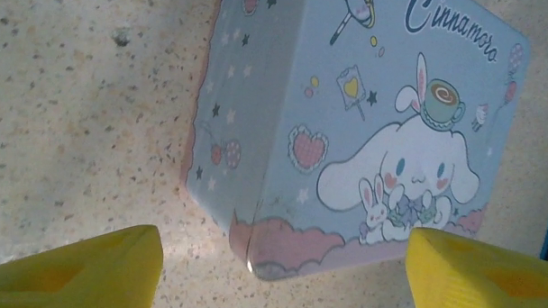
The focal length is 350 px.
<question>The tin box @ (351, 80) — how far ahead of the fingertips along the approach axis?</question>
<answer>52 millimetres.</answer>
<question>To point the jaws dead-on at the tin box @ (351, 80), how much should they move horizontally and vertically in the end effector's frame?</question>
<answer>Right: 24 millimetres and up: 26 millimetres.</answer>
